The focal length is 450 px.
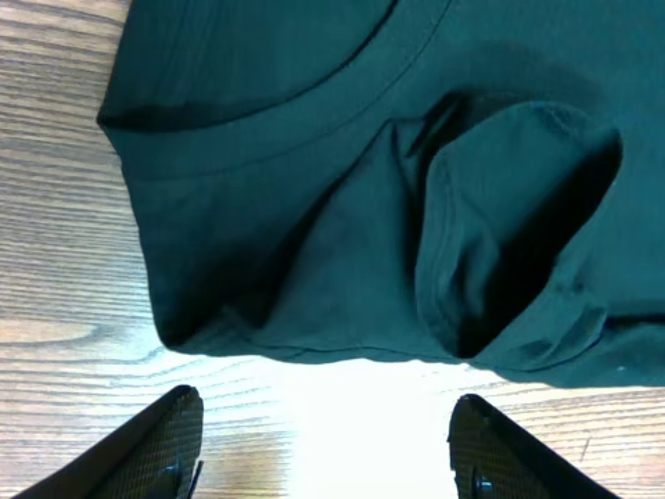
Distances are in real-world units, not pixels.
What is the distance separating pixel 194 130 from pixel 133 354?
0.12 metres

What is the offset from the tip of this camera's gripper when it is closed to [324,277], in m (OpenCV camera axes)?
(-0.002, -0.020, 0.123)

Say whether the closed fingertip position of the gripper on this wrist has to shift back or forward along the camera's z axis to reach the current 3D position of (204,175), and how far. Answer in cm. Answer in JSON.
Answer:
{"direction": "forward", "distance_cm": 10.2}

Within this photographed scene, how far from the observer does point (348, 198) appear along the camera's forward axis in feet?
0.69

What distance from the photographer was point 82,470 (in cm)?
5.9

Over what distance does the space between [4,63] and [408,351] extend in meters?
0.22

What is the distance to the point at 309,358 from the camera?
24.2 centimetres

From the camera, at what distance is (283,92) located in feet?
0.61

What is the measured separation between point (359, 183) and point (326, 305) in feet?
0.20

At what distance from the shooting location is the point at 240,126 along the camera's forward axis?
0.19 metres

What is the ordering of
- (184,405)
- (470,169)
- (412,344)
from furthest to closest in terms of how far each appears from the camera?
(412,344), (470,169), (184,405)

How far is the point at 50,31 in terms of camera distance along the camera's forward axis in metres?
0.17

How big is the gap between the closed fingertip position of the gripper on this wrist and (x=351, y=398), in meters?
0.18

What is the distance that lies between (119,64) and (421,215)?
143 mm

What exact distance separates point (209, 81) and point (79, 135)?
2.32 inches

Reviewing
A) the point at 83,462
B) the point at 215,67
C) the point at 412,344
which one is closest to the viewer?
the point at 83,462

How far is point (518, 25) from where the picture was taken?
0.19 m

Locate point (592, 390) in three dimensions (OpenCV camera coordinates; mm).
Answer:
(166, 90, 286)

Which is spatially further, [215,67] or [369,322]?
[369,322]

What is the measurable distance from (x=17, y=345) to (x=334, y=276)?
0.16 metres

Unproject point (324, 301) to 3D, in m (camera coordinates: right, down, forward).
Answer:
(-0.004, 0.026, 0.222)

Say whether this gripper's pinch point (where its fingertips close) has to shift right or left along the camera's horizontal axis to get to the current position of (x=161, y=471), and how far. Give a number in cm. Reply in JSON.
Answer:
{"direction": "left", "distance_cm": 2.7}

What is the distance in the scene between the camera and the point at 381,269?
0.22m

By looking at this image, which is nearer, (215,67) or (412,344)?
(215,67)

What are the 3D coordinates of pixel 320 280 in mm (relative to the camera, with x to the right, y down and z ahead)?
(-6, 15, 218)

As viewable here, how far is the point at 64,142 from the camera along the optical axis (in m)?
0.18
